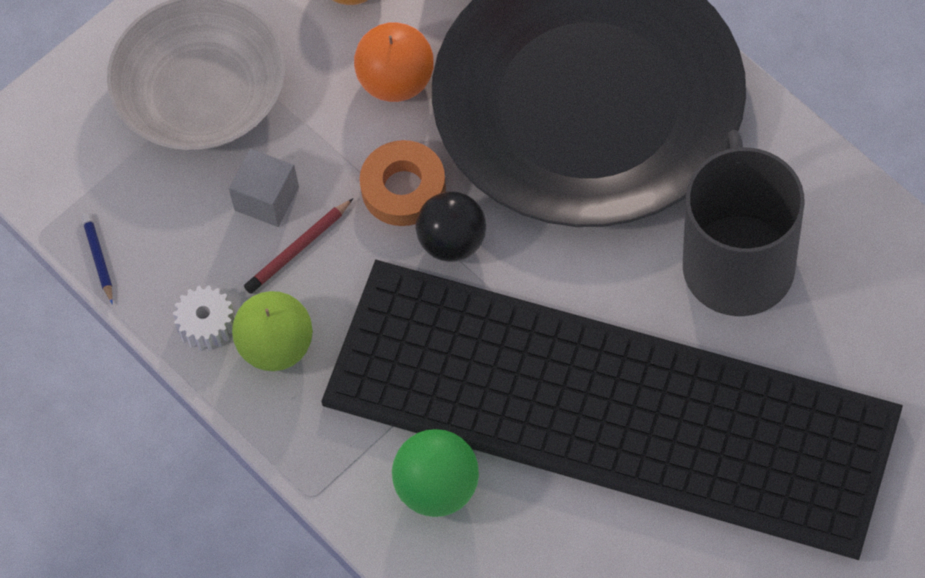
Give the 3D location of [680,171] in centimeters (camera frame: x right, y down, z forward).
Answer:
(17.7, -9.5, 219.9)

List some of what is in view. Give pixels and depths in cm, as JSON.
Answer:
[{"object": "ball", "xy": [451, 226], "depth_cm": 214.2}, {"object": "plate", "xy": [587, 103], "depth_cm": 224.3}]

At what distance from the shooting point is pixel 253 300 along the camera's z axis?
2.125 m

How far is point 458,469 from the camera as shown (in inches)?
80.61

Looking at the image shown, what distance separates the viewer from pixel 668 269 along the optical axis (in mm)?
2178

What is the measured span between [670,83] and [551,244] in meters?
0.177

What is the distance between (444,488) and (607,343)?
0.188 meters

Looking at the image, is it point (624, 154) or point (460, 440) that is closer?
point (460, 440)

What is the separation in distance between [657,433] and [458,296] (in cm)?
19.6

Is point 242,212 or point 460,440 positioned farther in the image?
point 242,212

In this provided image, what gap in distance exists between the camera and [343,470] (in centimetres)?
211.4

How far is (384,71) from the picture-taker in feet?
7.249

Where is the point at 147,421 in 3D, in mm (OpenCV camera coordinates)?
(-362, 152, 3111)

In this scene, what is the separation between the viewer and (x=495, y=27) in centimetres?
226.9

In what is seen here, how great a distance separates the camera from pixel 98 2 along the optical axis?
336.2 cm

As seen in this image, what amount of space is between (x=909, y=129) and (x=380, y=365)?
1271 mm

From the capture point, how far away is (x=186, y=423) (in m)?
3.108
